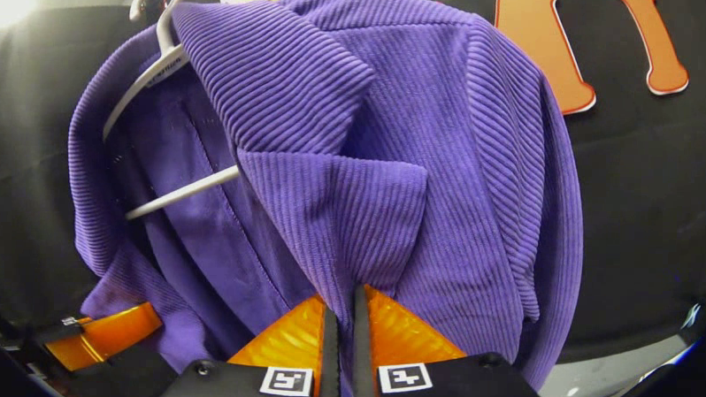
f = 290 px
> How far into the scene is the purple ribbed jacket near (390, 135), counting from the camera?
The depth of the purple ribbed jacket near (390, 135) is 12.1 centimetres.
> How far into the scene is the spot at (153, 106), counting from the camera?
The depth of the spot at (153, 106) is 16.0 centimetres.
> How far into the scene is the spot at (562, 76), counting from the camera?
The depth of the spot at (562, 76) is 36.0 centimetres.
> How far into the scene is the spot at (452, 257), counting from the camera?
The depth of the spot at (452, 257) is 12.6 centimetres.
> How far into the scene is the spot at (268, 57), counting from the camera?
The depth of the spot at (268, 57) is 10.3 centimetres.
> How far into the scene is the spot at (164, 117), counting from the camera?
The depth of the spot at (164, 117) is 16.4 centimetres.
